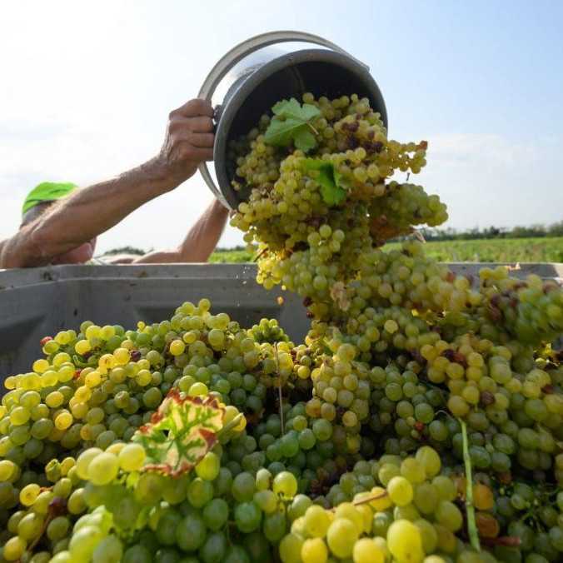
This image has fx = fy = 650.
* **the metal bucket handle seen at column 237, row 57 or the grape stem seen at column 469, row 491 nearer camera:** The grape stem.
* **the bucket seen at column 270, row 86 or the green cap seen at column 47, row 193 nearer camera:** The bucket.
* **the grape stem seen at column 469, row 491 measured length:** 12.4 centimetres.
* **estimated width of the bucket seen at column 270, row 86:** 28.6 centimetres.
* **the metal bucket handle seen at column 237, row 57 - width:** 28.2 centimetres.
